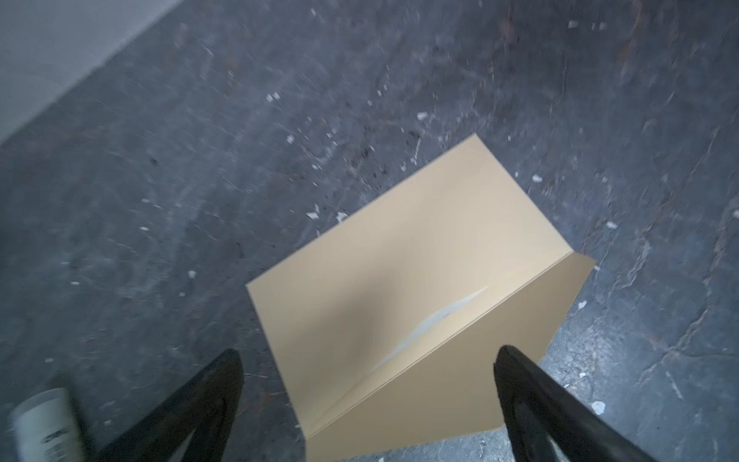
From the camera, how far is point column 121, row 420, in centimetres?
About 19 centimetres from the camera.
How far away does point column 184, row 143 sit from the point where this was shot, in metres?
Looks like 0.26 metres.
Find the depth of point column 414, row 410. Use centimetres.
Depth: 17 centimetres.
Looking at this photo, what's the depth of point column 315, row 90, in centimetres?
I'd estimate 25 centimetres.
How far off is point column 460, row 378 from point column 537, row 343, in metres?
0.05 metres or so.
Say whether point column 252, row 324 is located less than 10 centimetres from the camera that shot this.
no
